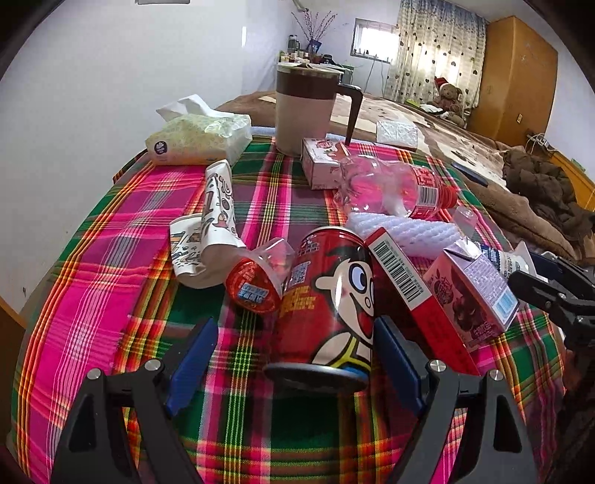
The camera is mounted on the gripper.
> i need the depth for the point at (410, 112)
Roughly 115.9 cm
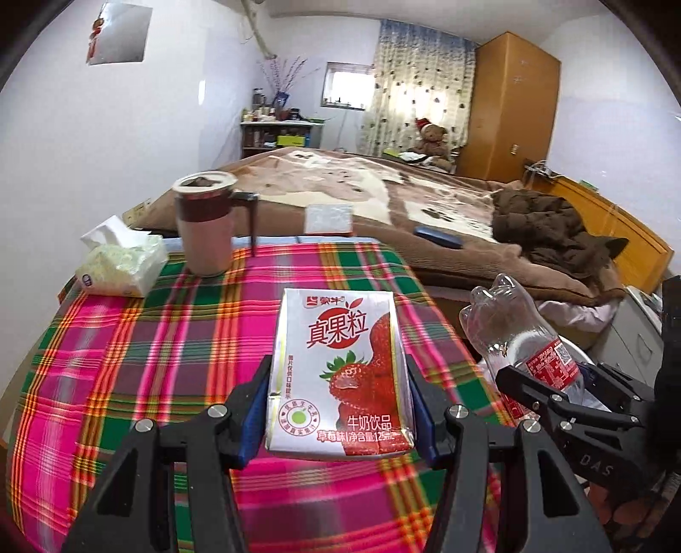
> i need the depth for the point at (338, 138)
Roughly 230.5 cm
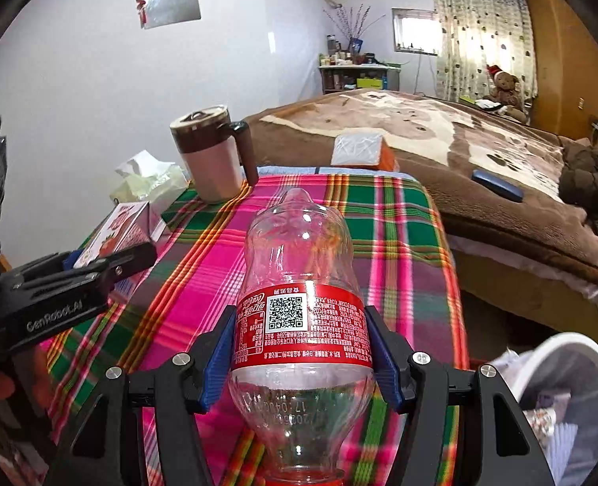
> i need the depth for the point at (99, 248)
Roughly 13.6 cm
